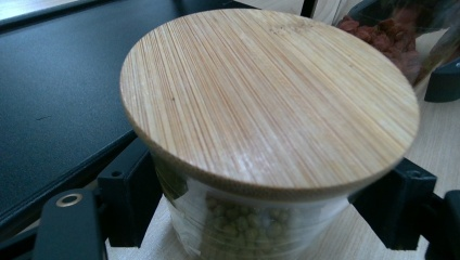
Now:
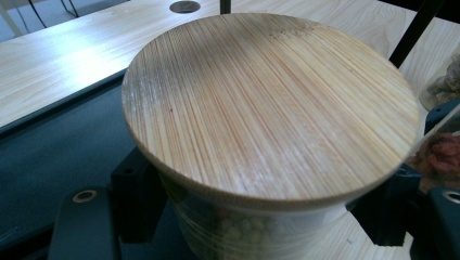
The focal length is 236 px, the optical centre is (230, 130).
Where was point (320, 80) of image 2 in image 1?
moved
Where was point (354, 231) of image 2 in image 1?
hidden
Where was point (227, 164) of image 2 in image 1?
moved
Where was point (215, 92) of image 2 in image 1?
moved
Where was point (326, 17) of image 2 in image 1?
out of view
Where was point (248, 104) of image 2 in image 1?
moved
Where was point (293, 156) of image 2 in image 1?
moved
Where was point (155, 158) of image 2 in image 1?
on the gripper
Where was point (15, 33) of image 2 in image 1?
out of view
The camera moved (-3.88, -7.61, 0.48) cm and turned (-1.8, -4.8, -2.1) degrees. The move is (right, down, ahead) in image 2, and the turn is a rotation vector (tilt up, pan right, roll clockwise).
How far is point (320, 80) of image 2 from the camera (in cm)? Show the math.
Same point in image 1: it moved, so can't triangulate
Estimated depth ≈ 6.6 cm
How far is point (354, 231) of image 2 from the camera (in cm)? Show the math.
Same point in image 1: hidden, so can't triangulate
Estimated depth ≈ 15.7 cm
